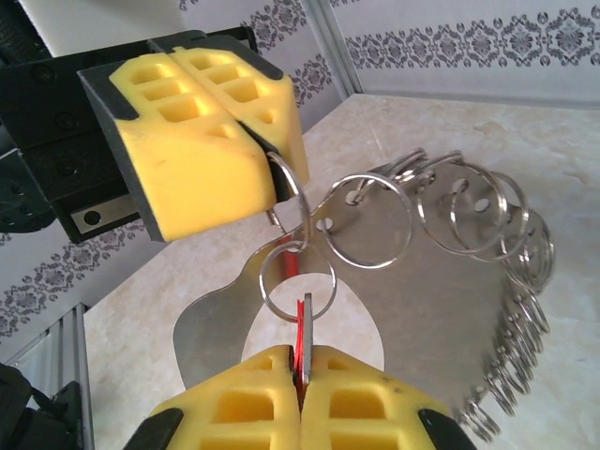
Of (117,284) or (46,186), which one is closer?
(46,186)

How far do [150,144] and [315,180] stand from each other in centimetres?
54.7

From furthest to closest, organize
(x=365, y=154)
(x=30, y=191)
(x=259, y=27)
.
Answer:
(x=259, y=27)
(x=365, y=154)
(x=30, y=191)

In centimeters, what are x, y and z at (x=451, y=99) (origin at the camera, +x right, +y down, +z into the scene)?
(27.1, -23.1, 65.7)

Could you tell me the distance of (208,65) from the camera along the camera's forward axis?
0.117 meters

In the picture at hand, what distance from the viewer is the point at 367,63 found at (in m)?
0.772

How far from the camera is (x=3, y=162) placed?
0.610ft

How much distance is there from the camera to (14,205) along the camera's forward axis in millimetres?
203

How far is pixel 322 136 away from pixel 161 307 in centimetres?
43.4

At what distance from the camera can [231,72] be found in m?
0.111

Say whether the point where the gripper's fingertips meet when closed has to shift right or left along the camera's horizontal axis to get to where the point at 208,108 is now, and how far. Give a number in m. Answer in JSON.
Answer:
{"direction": "left", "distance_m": 0.024}

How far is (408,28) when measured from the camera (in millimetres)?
629

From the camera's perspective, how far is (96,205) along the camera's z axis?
5.76 inches

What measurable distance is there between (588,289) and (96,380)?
0.593 metres

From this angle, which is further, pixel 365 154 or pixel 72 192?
pixel 365 154

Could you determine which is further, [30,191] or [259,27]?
[259,27]

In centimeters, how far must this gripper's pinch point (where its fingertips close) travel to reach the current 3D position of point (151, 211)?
5.7

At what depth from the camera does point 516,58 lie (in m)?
0.516

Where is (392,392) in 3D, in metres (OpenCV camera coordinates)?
(0.017, 0.031, 0.069)

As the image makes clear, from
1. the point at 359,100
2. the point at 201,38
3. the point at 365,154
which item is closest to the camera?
the point at 201,38

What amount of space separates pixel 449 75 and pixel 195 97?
0.642 metres

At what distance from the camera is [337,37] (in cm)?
77.4

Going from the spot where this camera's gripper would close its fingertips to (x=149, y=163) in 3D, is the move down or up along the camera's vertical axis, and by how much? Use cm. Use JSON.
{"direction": "up", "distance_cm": 5.1}

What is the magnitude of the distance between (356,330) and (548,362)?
16.6 cm

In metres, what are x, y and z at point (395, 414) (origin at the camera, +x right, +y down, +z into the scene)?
(0.016, 0.032, 0.062)

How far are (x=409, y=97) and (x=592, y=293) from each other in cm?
52.2

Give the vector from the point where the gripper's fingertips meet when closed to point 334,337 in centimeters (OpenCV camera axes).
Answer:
(3.5, 7.9, 29.2)
